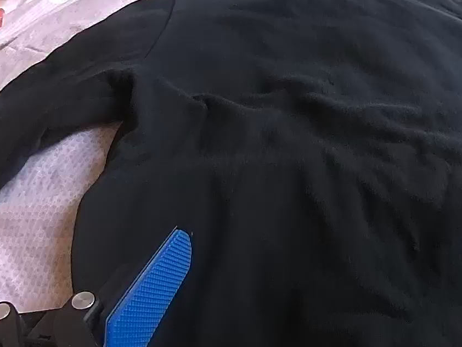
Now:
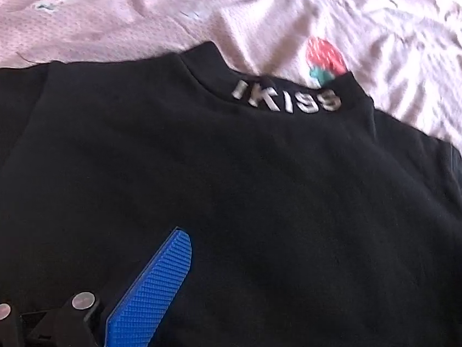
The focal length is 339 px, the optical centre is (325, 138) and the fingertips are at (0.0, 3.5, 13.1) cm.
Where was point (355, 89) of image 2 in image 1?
out of view
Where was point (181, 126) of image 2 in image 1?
[282, 0]
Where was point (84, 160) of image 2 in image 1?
[222, 24]
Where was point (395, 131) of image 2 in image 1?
out of view
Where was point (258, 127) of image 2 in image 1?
out of view
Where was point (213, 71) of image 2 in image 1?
out of view
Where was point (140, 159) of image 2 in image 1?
[261, 18]
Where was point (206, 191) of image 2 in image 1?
[309, 24]
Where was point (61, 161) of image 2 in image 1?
[205, 27]
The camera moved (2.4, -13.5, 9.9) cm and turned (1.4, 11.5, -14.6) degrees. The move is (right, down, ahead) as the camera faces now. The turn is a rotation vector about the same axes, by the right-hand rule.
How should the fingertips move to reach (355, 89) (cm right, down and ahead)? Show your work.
Same point in image 1: out of view, so can't triangulate
Depth: about 29.9 cm
Right of the camera = (x - centre x) * depth / focal length = (355 - 325) * 29.9 / 339 = 2.6 cm
Down from the camera = (y - centre y) * depth / focal length = (89 - 138) * 29.9 / 339 = -4.3 cm
Offset = (right, down, depth) - fingertips = (2.6, -4.3, 29.9) - (0.0, 3.5, 13.1) = (2.6, -7.8, 16.8) cm
Would closing now pinch that exact spot? no
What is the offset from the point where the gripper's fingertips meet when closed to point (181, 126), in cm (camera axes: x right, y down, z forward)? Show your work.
Same point in image 1: (282, 0)
Lens distortion: too large to triangulate
Depth: about 20.7 cm
Right of the camera: about -9.4 cm
Down from the camera: about -0.8 cm
Offset = (right, down, depth) - fingertips = (-9.4, -0.8, 20.7) - (0.0, 3.5, 13.1) = (-9.4, -4.3, 7.6) cm
Would closing now pinch that exact spot? no
